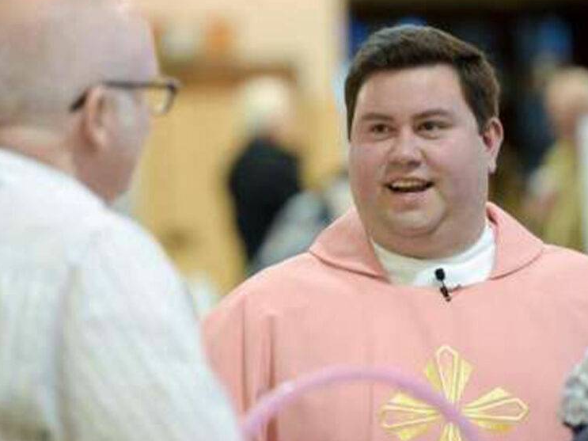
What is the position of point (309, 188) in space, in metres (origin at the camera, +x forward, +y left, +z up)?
(18.45, -0.09, 0.18)

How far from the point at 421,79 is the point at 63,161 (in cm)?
179

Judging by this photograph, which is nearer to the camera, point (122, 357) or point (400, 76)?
point (122, 357)

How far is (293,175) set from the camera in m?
17.0

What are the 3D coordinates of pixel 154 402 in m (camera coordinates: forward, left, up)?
(3.84, 0.16, -0.21)

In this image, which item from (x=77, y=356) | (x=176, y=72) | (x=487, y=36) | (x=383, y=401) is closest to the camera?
(x=77, y=356)

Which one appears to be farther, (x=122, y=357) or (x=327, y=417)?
(x=327, y=417)

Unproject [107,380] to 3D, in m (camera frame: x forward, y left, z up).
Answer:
(3.83, 0.22, -0.19)

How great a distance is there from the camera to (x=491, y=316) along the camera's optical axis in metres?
5.75

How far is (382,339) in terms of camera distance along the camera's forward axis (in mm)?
5681

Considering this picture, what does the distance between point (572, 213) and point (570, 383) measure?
8466 millimetres

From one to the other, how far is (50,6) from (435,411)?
61.5 inches

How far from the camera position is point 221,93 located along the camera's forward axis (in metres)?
19.9

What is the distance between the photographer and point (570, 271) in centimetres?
589

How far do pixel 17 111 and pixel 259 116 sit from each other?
13.2 m

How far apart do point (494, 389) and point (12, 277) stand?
178 centimetres

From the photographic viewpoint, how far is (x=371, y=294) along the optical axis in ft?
19.0

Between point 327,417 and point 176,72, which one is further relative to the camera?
point 176,72

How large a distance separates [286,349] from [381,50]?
0.61m

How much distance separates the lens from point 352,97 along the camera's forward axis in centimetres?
597

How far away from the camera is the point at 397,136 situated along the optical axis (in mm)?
5813

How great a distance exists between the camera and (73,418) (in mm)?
3843

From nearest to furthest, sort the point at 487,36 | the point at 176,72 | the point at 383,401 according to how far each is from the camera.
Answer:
1. the point at 383,401
2. the point at 176,72
3. the point at 487,36
